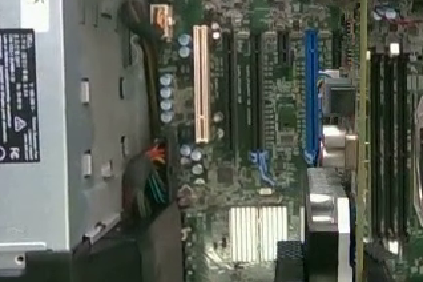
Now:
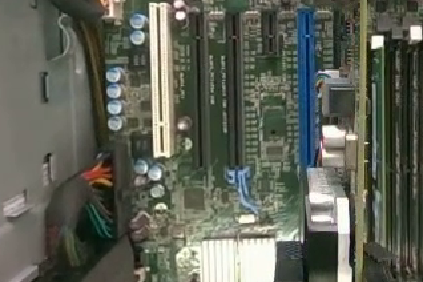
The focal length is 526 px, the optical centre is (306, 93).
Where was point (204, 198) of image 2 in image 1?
[232, 175]
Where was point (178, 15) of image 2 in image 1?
[215, 35]
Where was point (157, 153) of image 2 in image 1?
[198, 139]
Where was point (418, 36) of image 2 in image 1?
[396, 51]
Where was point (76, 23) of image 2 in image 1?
[141, 41]
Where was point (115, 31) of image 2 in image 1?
[166, 46]
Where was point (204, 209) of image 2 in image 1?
[232, 183]
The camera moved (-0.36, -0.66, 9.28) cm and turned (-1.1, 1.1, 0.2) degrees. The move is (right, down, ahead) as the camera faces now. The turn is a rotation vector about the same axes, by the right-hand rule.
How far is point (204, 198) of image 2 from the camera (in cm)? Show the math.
Same point in image 1: (232, 175)
Lens distortion: small
With the camera's turn undone = (232, 175) rotated by (1.1, -1.1, -0.2) degrees = (222, 165)
Disparity in y = 165 - 198 = -33 px
Pixels from centre = 165 - 93 = 72 px
Depth = (focal length × move down - pixels from centre × move ahead) / disparity = (526 × (-0.66) - 72 × 9.28) / (-33) = (-347.16 - 668.16) / (-33) = -1015.32 / (-33) = 30.8 cm
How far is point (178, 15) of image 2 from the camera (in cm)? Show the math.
Same point in image 1: (215, 35)
Lens distortion: small
With the camera's turn undone = (215, 35) rotated by (1.1, -1.1, -0.2) degrees = (204, 25)
Disparity in x = 204 - 178 = 26 px
Pixels from centre = 204 - 306 = -102 px
Depth = (focal length × move right - pixels from centre × move ahead) / disparity = (526 × (-0.36) - (-102) × 9.28) / 26 = (-189.36 - (-946.56)) / 26 = 757.2 / 26 = 29.1 cm
